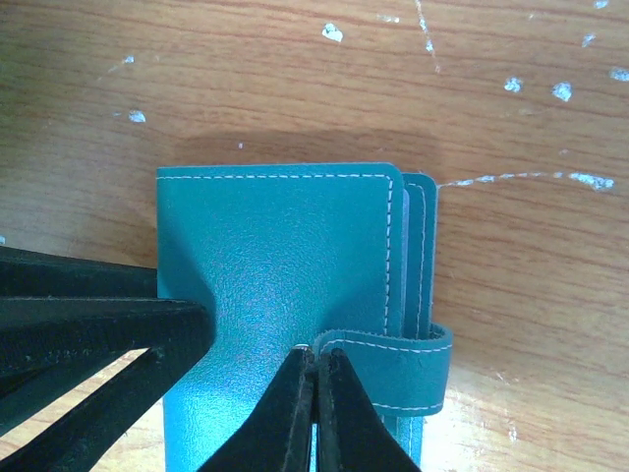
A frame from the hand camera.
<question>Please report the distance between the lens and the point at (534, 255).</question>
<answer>4.1 inches</answer>
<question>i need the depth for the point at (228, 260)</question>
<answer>4.1 inches</answer>
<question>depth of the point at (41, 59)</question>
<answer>5.2 inches</answer>
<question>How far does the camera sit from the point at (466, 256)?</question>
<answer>4.3 inches</answer>
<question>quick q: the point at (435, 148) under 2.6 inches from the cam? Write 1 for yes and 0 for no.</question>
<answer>0</answer>
